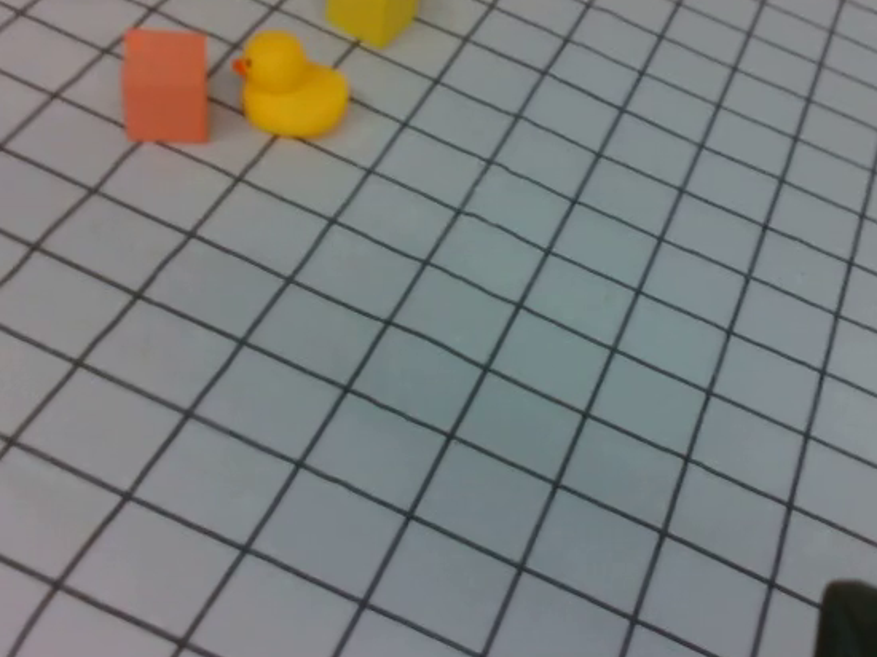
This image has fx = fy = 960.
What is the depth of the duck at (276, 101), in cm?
46.3
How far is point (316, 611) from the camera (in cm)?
35.5
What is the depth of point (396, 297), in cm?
43.7
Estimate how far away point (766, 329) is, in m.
0.478
